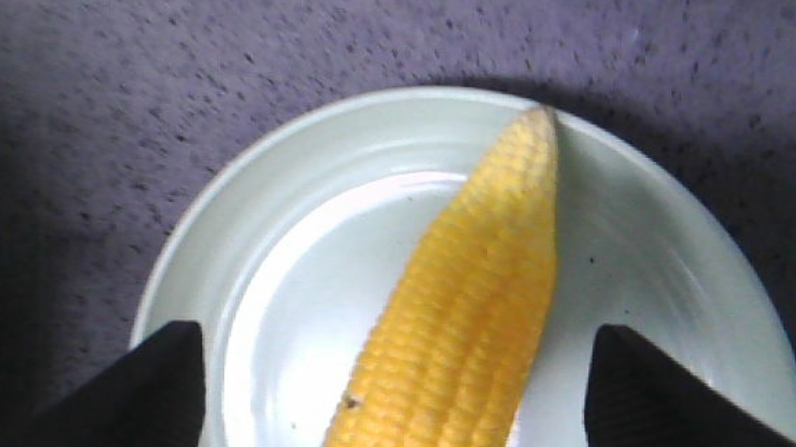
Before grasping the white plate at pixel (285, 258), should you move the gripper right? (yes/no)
no

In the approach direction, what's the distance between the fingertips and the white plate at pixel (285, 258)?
~107 millimeters

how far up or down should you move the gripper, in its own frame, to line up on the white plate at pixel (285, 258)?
29 millimeters down

